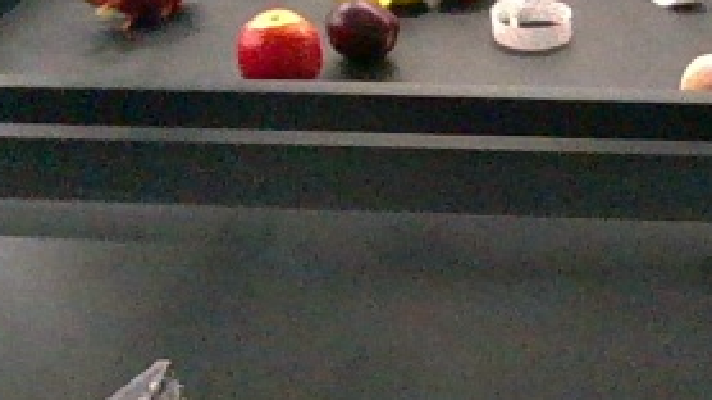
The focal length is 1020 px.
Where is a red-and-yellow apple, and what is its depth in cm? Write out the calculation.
Position in the image: (280, 44)
Opposite edges: (236, 43), (321, 43)
Size in the image = 321 - 236 = 85 px
Real size: about 9.0 cm
Distance from the camera = focal length * real size / size in the image = 1020 * 9.0 / 85 = 108.0 cm
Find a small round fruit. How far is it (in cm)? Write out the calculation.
Position in the image: (359, 29)
Opposite edges: (329, 14), (393, 46)
Size in the image = sqrt((393 - 329)^2 + (46 - 14)^2) = 72 px
Real size: about 8.3 cm
Distance from the camera = focal length * real size / size in the image = 1020 * 8.3 / 72 = 117.6 cm
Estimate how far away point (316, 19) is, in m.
1.29
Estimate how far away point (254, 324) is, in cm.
79.2
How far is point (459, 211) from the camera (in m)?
0.91
